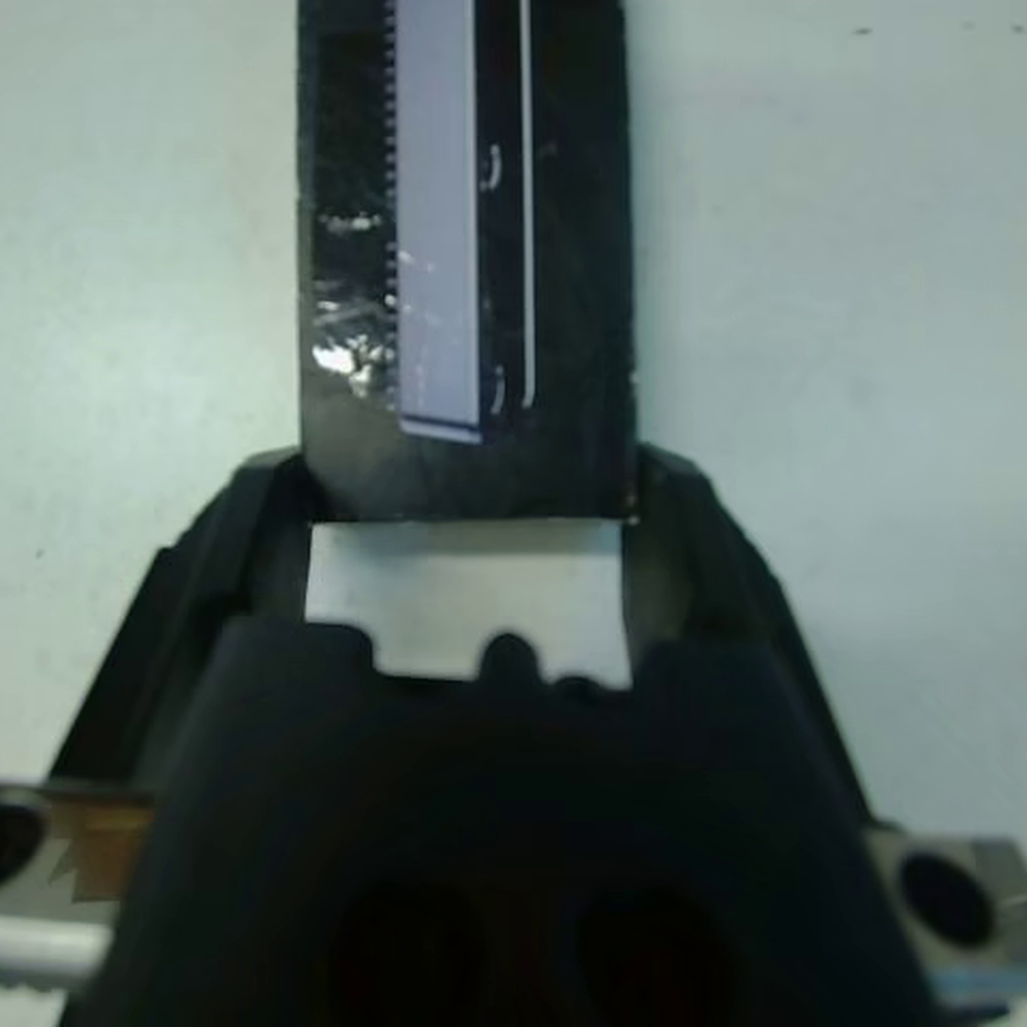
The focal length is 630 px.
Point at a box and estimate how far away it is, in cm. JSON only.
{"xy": [465, 129], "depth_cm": 11.1}
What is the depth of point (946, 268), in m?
0.13
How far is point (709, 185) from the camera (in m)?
0.13
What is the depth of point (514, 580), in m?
0.14
